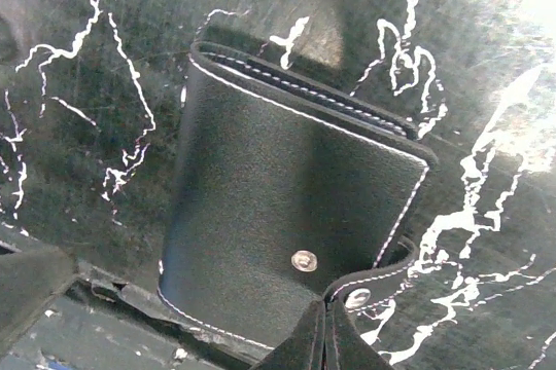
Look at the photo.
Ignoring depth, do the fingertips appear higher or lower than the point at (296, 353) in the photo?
higher
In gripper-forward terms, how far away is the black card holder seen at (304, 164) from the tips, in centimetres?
2.4 cm
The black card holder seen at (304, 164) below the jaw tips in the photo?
no
